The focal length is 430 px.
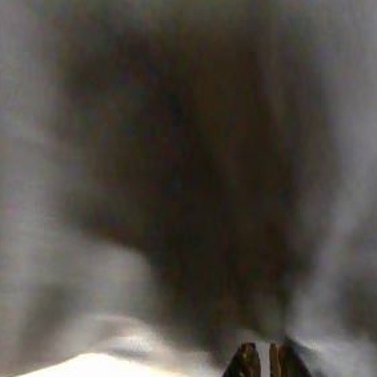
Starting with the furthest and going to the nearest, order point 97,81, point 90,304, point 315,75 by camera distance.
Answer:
1. point 90,304
2. point 97,81
3. point 315,75

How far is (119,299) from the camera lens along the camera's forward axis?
13.5 centimetres

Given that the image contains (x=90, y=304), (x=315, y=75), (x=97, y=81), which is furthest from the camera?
(x=90, y=304)

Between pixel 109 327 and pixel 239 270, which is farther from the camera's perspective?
pixel 109 327

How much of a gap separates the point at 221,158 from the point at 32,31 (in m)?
0.05

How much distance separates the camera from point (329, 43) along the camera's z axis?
0.08 m

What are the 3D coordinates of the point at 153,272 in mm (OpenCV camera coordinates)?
(-9, 24, 127)

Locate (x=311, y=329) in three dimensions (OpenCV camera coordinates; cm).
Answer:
(3.2, 3.7, 10.8)

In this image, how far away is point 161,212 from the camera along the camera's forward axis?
0.392 ft

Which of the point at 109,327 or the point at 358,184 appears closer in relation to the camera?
the point at 358,184

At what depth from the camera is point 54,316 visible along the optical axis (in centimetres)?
14.6

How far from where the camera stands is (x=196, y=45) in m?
0.10

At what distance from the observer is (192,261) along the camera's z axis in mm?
121

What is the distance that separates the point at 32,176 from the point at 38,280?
3.4 centimetres

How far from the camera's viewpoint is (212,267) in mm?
118

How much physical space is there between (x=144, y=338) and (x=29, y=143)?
0.07 m

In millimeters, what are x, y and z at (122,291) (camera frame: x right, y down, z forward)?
(-19, 31, 133)

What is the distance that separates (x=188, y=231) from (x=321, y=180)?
4.0cm

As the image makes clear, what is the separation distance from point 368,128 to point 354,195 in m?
0.01

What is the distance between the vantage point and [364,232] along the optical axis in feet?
0.30

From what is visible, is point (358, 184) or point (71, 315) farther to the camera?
point (71, 315)

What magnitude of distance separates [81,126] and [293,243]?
0.201 feet

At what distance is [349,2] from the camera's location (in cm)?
7.7
